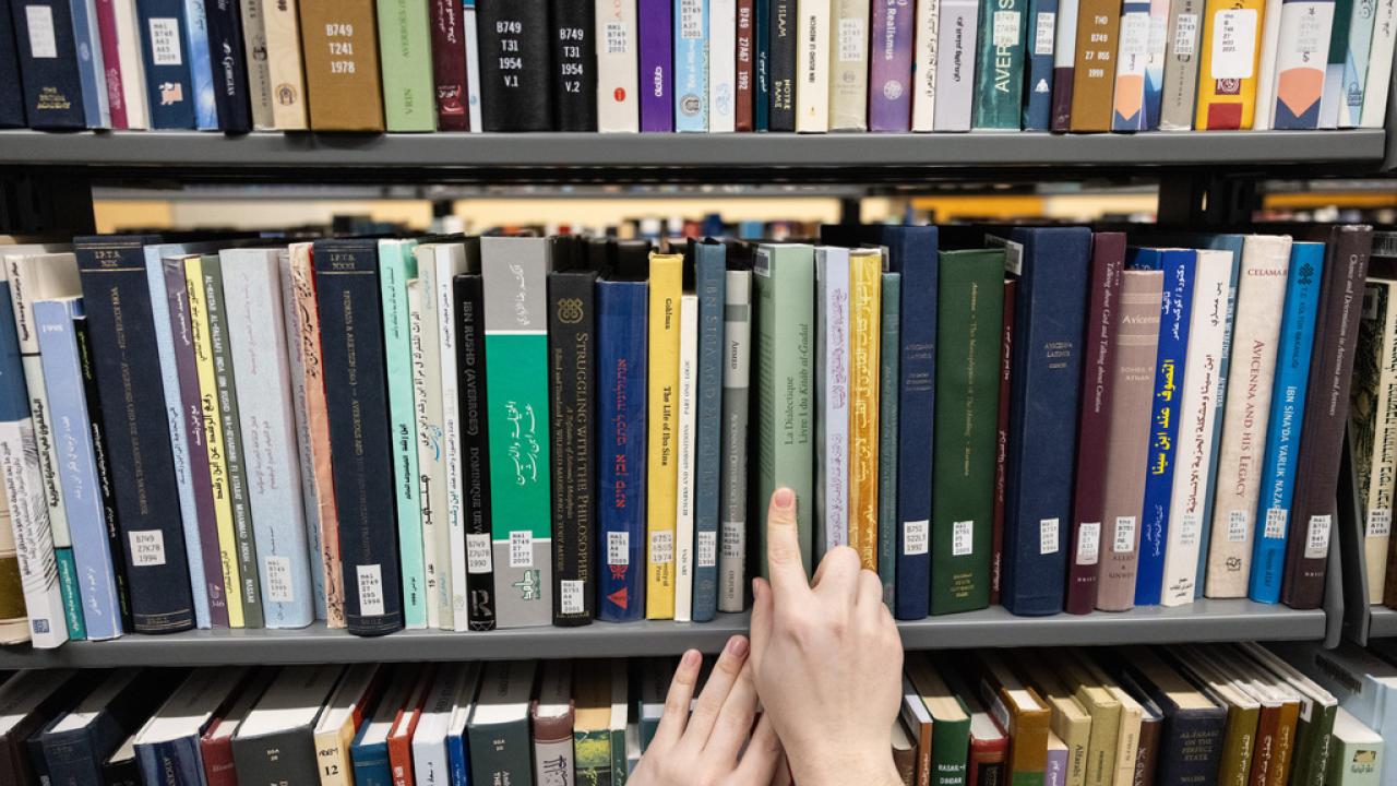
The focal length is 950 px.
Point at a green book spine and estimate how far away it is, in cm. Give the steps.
Pixel: (517, 428)
Edges: (512, 238), (525, 624)
Apparent size = sqrt((525 - 512)**2 + (624 - 238)**2) = 386 px
Physical size ~ 24.2 cm
Depth = focal length * physical size / apparent size = 950 * 24.2 / 386 = 59.6 cm
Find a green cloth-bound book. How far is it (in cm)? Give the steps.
Pixel: (966, 428)
Edges: (957, 610), (974, 249)
Apparent size = sqrt((974 - 957)**2 + (610 - 249)**2) = 361 px
Physical size ~ 23.4 cm
Depth = focal length * physical size / apparent size = 950 * 23.4 / 361 = 61.6 cm
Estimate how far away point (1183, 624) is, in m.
0.633
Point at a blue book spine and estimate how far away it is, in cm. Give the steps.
Pixel: (1042, 416)
Edges: (1031, 615), (1057, 228)
Apparent size = sqrt((1057 - 1031)**2 + (615 - 228)**2) = 388 px
Physical size ~ 24.9 cm
Depth = focal length * physical size / apparent size = 950 * 24.9 / 388 = 61.0 cm
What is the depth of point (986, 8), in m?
0.593
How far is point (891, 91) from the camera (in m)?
0.600
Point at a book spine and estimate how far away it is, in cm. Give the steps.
Pixel: (138, 429)
Edges: (106, 239), (165, 631)
Apparent size = sqrt((165 - 106)**2 + (631 - 239)**2) = 396 px
Physical size ~ 24.6 cm
Depth = focal length * physical size / apparent size = 950 * 24.6 / 396 = 59.0 cm
